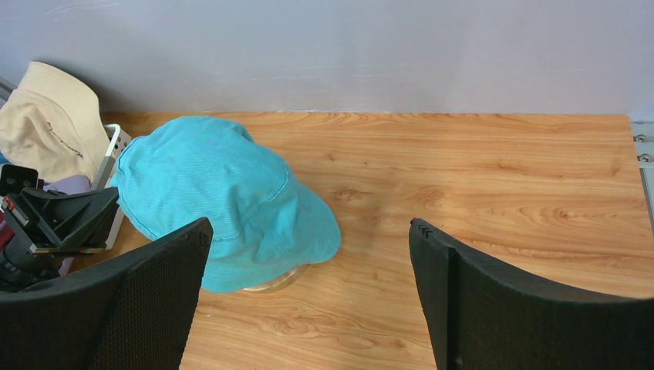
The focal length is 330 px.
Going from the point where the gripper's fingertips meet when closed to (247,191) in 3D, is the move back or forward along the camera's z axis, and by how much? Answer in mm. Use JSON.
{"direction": "forward", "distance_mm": 123}

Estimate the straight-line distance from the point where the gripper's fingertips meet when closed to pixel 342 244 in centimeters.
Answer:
31.8

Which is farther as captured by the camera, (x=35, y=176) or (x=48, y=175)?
(x=48, y=175)

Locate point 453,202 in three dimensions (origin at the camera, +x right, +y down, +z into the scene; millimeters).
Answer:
(174, 26, 445)

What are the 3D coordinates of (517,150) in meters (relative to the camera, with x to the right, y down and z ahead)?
(0.266, -0.045, 0.453)

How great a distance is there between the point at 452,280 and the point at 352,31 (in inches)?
14.81

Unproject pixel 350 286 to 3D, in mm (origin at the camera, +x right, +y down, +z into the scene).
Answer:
(35, 134, 431)

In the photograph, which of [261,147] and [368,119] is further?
[368,119]

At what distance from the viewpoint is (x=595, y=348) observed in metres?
0.052

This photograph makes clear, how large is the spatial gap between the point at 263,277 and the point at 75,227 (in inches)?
9.12

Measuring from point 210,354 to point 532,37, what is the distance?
0.550m

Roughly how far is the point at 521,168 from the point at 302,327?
356mm

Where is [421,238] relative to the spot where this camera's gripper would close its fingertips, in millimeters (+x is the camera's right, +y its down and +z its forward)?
(44, 2, -19)

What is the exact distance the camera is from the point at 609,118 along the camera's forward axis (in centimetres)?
43.9

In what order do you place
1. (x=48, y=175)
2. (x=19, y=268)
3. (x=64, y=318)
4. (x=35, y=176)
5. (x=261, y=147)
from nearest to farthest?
(x=64, y=318), (x=261, y=147), (x=19, y=268), (x=35, y=176), (x=48, y=175)

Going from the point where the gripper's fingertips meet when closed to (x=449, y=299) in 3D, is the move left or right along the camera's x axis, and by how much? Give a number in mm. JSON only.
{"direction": "right", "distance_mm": 44}

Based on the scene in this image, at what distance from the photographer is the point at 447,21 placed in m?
0.370

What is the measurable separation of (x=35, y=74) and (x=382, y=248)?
684 mm

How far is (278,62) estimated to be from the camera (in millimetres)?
485

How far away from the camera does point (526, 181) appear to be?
432 millimetres

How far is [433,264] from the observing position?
4.58 inches

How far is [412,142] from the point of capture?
1.645 ft

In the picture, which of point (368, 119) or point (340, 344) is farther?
point (368, 119)

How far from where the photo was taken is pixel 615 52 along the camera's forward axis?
362 mm

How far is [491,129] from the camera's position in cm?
47.7

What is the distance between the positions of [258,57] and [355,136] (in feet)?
0.616

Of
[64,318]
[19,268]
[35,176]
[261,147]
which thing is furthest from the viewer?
[35,176]
